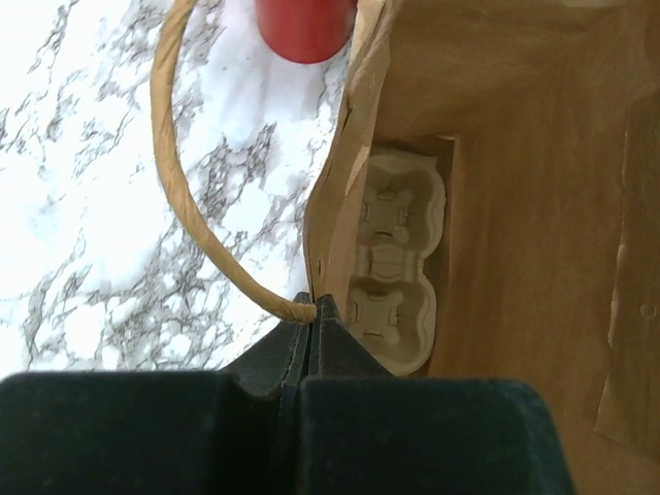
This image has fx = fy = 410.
Checking point column 264, row 164 against point column 340, row 347, the farther from the camera turns out to be point column 264, row 164.
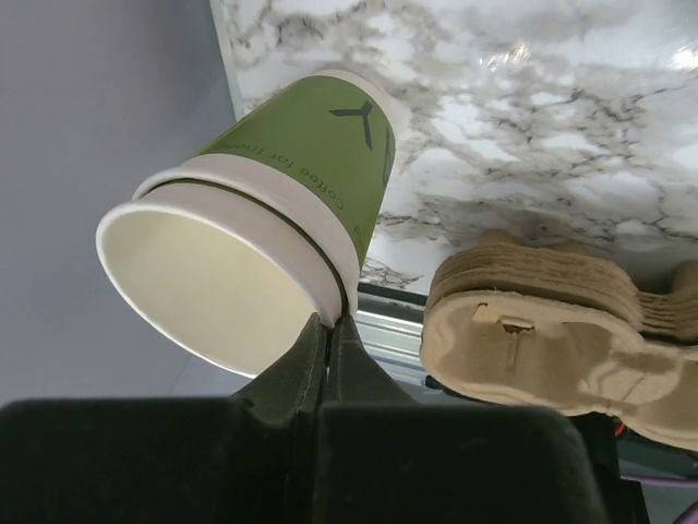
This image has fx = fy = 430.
Checking point column 422, row 273 against point column 654, row 477, the farther from the camera turns out to be point column 654, row 477.
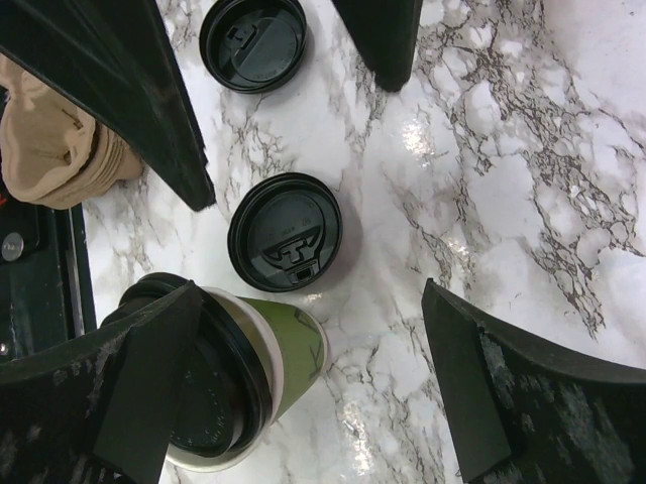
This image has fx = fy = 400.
Checking point column 585, row 135 against point column 58, row 72, the farther from the camera turns out to be point column 585, row 135.
